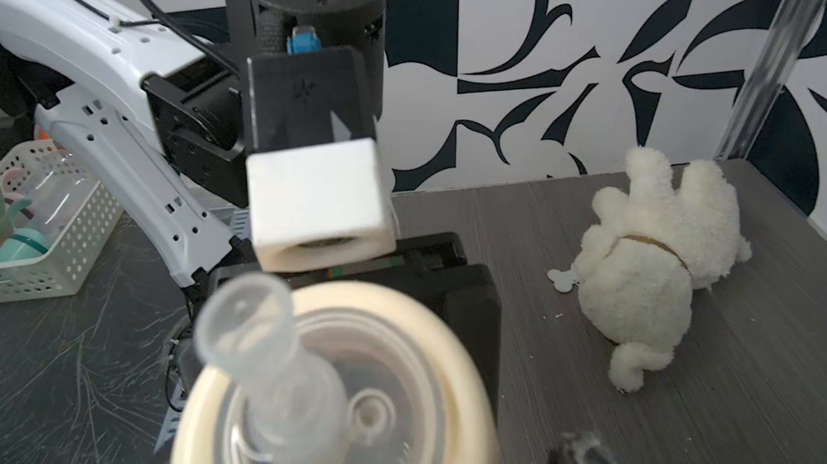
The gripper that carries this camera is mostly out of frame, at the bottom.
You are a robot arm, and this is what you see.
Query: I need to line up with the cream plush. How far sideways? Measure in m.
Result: Right by 0.246 meters.
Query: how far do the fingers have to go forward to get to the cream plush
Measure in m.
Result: About 0.300 meters.
